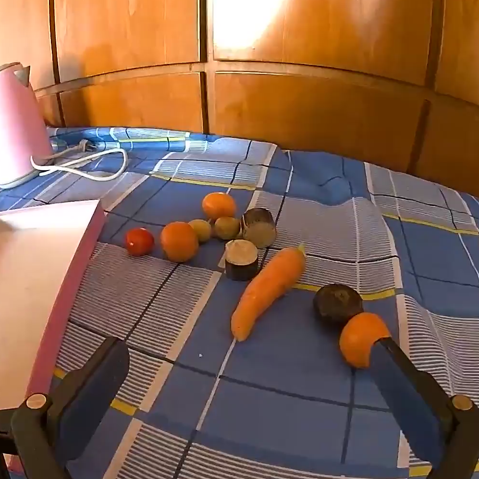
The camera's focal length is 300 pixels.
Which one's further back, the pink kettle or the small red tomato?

The pink kettle

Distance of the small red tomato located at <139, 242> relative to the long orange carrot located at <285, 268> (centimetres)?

15 cm

